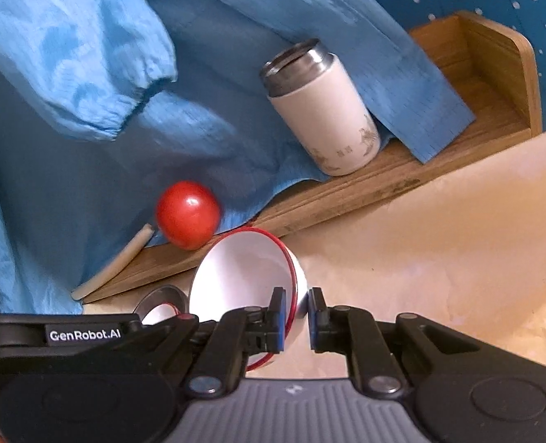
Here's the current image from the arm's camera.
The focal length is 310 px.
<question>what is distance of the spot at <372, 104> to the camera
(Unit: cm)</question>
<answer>23.8 cm from the camera.</answer>
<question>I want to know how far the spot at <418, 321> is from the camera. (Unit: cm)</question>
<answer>Looks like 8.1 cm.</answer>
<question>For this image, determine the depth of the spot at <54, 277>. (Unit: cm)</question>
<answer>That's 43.8 cm.</answer>
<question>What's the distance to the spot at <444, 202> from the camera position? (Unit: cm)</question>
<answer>The camera is 20.7 cm from the spot at <444, 202>.</answer>
